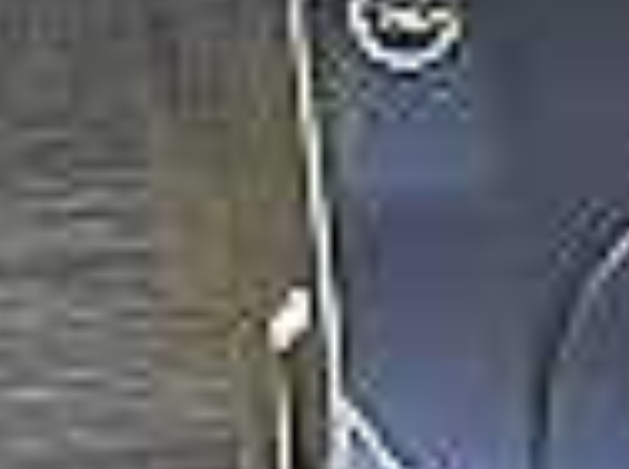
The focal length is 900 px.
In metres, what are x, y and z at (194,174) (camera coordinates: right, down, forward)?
(-0.094, -0.047, 0.695)

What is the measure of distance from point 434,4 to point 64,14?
1.101 feet

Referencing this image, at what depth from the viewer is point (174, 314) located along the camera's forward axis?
688mm

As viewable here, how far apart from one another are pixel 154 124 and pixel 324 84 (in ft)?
0.89

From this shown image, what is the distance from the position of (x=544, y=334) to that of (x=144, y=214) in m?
0.34

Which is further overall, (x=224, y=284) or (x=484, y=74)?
(x=224, y=284)

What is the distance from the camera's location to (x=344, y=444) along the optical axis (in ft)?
1.40

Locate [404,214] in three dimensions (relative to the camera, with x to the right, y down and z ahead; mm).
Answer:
(42, -10, 450)

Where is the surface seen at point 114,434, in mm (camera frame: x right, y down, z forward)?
(-154, 154, 677)

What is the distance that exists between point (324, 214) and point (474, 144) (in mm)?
85

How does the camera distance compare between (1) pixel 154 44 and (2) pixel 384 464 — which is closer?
(2) pixel 384 464

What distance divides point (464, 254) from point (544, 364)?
0.210 feet

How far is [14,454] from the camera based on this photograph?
659 millimetres

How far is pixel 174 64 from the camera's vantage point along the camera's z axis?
69.6cm

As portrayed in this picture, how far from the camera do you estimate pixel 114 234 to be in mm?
681

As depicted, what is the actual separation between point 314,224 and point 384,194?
1.46 inches

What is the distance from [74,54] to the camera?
2.226 feet

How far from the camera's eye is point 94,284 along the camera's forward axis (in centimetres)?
67.6

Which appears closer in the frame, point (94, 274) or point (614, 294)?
point (614, 294)

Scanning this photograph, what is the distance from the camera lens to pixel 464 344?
17.52 inches

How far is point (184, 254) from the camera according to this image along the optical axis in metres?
0.69
